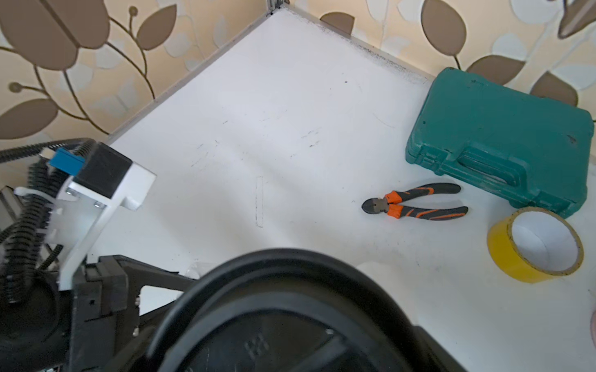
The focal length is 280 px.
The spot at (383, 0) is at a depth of 58.0 centimetres.
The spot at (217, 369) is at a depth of 7.0 centimetres.
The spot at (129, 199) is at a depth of 18.0 centimetres.
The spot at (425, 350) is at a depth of 7.8 centimetres.
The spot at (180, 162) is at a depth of 51.1 centimetres.
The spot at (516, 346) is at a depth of 37.4 centimetres.
